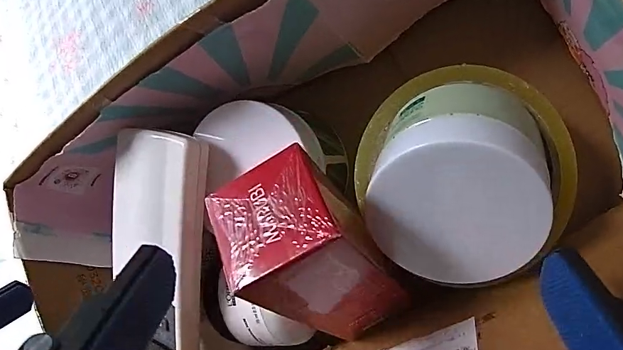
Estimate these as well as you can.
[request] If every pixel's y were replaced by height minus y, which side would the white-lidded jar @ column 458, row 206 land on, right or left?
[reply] Right
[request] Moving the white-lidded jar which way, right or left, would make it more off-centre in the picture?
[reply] Right
